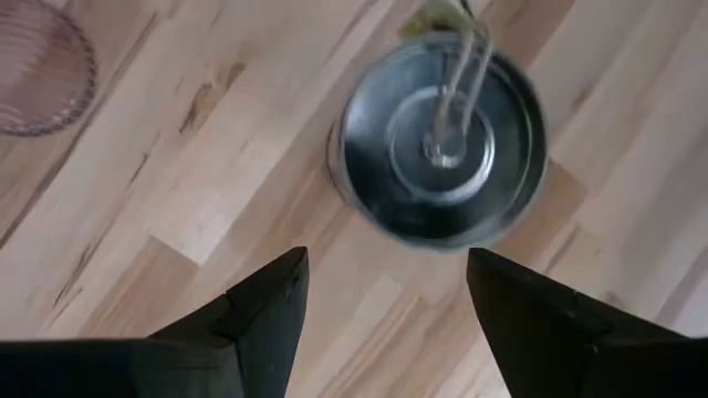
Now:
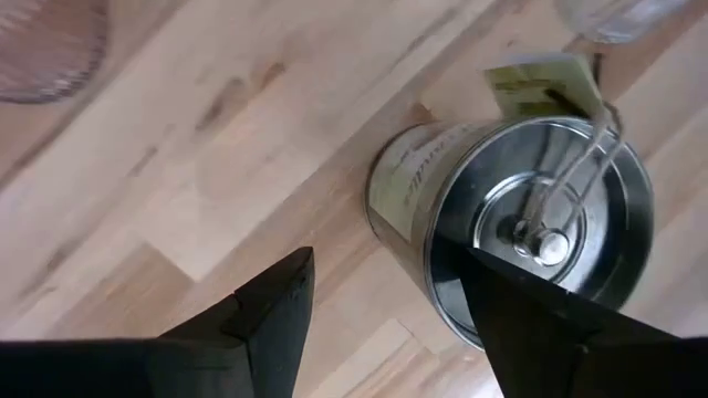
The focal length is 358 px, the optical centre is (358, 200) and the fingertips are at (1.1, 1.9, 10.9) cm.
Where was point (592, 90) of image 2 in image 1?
[459, 12]
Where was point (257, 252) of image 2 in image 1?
[248, 231]
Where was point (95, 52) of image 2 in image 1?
[88, 83]
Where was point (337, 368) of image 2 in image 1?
[342, 329]
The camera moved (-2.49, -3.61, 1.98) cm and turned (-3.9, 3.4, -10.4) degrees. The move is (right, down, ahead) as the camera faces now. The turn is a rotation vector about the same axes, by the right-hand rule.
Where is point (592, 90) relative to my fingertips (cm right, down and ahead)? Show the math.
In image 1: (459, 12)
Lens distortion: small
Without the rotation = (459, 12) rotated by (3.9, -3.4, 10.4) degrees = (475, 4)
Shift in x = 475 - 592 = -117 px
Pixels from centre = 475 - 358 = 117 px
Depth = (focal length · move right - pixels from centre · move ahead) / shift = (358 · (-2.49) - 117 · 1.98) / (-117) = (-891.42 - 231.66) / (-117) = -1123.08 / (-117) = 9.6 cm
Right of the camera = (x - centre x) · depth / focal length = (592 - 358) · 9.6 / 358 = 6.3 cm
Down from the camera = (y - centre y) · depth / focal length = (90 - 200) · 9.6 / 358 = -2.9 cm
Offset = (right, down, depth) - fingertips = (6.3, -2.9, 9.6) - (1.1, 1.9, 10.9) = (5.2, -4.8, -1.3) cm
Between the fingers? no
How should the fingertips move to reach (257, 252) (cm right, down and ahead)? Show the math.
In image 1: (248, 231)
Lens distortion: small
Without the rotation = (248, 231) rotated by (3.9, -3.4, 10.4) degrees = (223, 184)
Shift in y = 184 - 252 = -68 px
Pixels from centre = 184 - 200 = -16 px
Depth = (focal length · move down - pixels from centre · move ahead) / shift = (358 · (-3.61) - (-16) · 1.98) / (-68) = (-1292.38 - (-31.68)) / (-68) = -1260.7 / (-68) = 18.5 cm
Right of the camera = (x - centre x) · depth / focal length = (257 - 358) · 18.5 / 358 = -5.2 cm
Down from the camera = (y - centre y) · depth / focal length = (252 - 200) · 18.5 / 358 = 2.7 cm
Offset = (right, down, depth) - fingertips = (-5.2, 2.7, 18.5) - (1.1, 1.9, 10.9) = (-6.3, 0.8, 7.6) cm
Between the fingers? no
